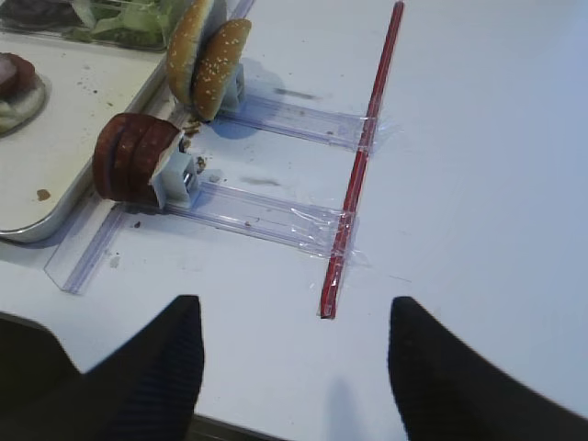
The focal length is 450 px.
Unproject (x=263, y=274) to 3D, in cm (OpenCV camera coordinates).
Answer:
(-2.3, 4.7, 31.3)

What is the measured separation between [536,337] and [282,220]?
7.44 inches

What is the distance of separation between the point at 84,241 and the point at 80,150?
0.087 m

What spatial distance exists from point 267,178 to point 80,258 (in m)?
0.148

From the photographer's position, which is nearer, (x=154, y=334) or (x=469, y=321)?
(x=154, y=334)

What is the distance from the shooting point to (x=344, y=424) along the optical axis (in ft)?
0.855

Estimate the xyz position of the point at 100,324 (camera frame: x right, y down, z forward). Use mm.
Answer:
(-125, 75, 287)

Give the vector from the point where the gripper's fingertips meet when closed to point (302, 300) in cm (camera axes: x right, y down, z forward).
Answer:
(0.4, 3.1, 18.4)

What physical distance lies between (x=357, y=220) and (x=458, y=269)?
3.15 inches

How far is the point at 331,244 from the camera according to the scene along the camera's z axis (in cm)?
33.0

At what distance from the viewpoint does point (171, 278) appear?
1.011ft

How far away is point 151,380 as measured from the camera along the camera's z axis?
0.278 feet

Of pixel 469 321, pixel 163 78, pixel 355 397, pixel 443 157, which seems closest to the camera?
pixel 355 397

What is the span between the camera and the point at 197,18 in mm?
327

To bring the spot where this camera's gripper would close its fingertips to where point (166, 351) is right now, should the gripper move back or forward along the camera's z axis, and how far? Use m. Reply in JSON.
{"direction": "back", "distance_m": 0.027}

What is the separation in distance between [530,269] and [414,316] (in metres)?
0.265

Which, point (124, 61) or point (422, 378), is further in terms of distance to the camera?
point (124, 61)

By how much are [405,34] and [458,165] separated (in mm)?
187

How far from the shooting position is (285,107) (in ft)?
1.357

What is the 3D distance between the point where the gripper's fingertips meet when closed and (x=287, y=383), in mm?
170

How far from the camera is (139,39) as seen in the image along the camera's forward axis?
44.3cm

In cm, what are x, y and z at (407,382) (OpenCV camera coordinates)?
(2.5, 4.0, 10.3)

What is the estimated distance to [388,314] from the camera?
11.84 inches

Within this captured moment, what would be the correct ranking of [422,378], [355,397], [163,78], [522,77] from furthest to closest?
[522,77] > [163,78] > [355,397] > [422,378]

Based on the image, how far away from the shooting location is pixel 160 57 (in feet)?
1.449

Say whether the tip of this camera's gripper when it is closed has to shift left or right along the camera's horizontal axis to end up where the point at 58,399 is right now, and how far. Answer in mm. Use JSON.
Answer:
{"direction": "left", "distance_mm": 38}
